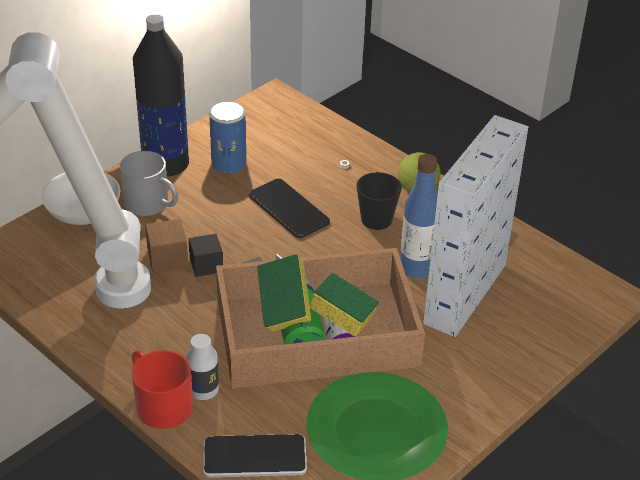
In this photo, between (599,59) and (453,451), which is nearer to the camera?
(453,451)

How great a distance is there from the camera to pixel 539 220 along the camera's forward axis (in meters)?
3.27

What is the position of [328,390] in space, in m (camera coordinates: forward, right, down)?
(1.872, 0.013, 0.230)

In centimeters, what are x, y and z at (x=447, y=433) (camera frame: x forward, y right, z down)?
(181.2, 18.8, 28.6)

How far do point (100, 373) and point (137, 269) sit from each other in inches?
7.77

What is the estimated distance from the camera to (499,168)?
6.087ft

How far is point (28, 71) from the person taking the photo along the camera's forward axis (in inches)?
67.19

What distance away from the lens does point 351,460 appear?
1.78 metres

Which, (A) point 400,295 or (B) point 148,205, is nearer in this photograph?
(A) point 400,295

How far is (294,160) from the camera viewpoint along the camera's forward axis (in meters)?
2.33

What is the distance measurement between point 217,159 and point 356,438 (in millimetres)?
681

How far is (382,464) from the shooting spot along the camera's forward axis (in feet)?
5.83

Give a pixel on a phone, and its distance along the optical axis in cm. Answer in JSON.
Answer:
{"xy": [254, 455], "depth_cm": 178.2}

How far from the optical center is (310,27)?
11.286ft

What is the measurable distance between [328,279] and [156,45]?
528 mm

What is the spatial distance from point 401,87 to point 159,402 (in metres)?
2.12

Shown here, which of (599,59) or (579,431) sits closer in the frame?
(579,431)

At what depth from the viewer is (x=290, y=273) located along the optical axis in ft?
6.30
